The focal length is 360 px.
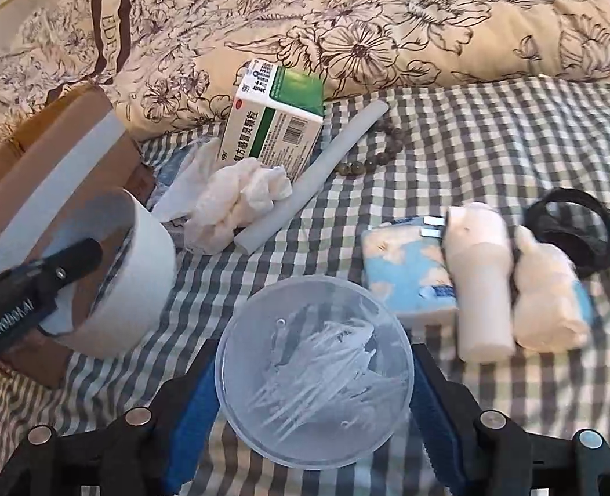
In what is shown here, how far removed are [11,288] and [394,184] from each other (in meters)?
0.280

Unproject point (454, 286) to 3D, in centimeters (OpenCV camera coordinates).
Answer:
(9.1, 2.3, 20.4)

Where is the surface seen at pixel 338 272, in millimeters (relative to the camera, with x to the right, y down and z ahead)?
(24, 18, 256)

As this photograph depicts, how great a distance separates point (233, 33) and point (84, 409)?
48.8 cm

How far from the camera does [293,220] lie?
0.978ft

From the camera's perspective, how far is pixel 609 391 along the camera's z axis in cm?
13.6

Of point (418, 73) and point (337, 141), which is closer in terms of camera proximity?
point (337, 141)

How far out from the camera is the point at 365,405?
9.3cm

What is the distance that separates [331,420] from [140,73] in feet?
2.005

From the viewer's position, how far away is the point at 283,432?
0.300 feet

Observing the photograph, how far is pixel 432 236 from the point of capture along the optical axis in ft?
0.760

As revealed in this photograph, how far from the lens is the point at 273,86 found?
11.45 inches

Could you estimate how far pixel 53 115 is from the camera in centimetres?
34.0

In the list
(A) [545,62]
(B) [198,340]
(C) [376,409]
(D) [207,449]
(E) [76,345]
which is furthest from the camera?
(A) [545,62]

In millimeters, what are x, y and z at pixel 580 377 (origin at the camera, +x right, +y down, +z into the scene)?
(153, 72, 145)

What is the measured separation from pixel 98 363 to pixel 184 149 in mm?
218

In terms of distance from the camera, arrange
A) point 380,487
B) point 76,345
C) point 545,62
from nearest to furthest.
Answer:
point 76,345
point 380,487
point 545,62

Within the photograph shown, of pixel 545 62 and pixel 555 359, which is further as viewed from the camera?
pixel 545 62

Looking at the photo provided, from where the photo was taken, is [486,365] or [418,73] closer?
[486,365]

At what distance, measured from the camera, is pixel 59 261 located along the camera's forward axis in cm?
14.9

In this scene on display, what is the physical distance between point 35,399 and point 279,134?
0.350 metres

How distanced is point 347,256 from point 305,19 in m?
0.328

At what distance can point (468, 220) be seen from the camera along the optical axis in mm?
208
